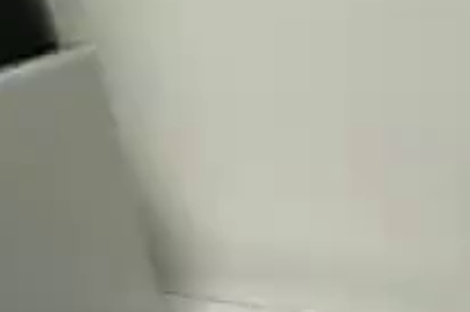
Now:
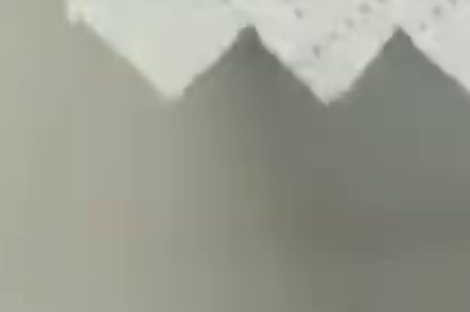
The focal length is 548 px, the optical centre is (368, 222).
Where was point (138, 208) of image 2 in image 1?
out of view
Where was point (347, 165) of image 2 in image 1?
out of view
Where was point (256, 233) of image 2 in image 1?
out of view
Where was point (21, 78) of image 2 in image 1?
out of view
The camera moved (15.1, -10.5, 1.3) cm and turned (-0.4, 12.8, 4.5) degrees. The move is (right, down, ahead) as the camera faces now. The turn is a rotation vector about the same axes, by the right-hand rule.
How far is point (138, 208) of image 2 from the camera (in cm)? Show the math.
In image 1: out of view, so can't triangulate
Estimated depth ≈ 30.2 cm
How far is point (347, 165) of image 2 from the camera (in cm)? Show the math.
In image 1: out of view, so can't triangulate
Estimated depth ≈ 28.4 cm
